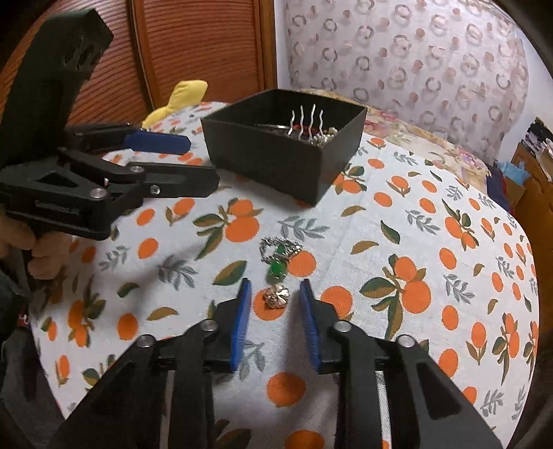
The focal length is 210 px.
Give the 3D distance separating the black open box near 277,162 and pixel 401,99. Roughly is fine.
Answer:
1967 millimetres
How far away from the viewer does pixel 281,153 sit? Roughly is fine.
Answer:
155 millimetres
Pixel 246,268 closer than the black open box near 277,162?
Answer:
Yes
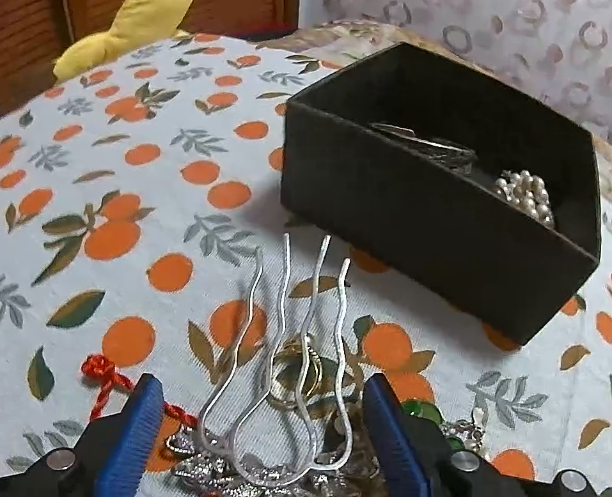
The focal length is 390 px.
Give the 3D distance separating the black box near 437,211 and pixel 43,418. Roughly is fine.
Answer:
160 millimetres
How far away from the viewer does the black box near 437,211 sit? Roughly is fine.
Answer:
135 millimetres
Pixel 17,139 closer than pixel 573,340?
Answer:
No
